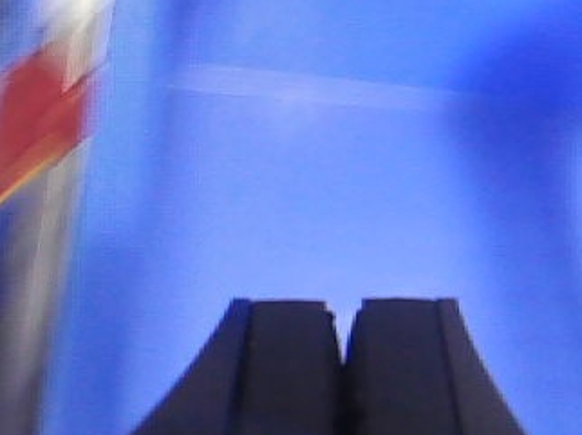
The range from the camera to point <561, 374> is 0.406 m.
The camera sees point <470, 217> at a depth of 0.437 m.
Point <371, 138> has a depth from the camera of 0.446 m.
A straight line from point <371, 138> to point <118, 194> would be 0.237 m long.
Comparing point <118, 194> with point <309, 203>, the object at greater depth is point <309, 203>.
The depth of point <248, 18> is 0.418 m.
